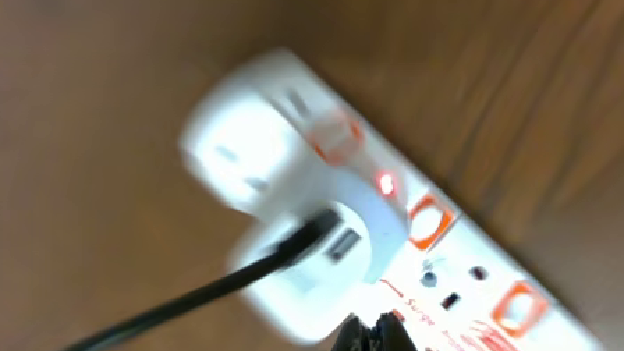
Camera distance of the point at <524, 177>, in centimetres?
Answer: It's 19.7 centimetres away.
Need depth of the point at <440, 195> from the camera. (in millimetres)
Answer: Approximately 194 millimetres.
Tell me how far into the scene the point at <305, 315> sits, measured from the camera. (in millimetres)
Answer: It's about 175 millimetres away.
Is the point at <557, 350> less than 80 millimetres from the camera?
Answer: No
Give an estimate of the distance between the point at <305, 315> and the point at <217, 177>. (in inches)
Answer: Estimated: 2.8 inches.
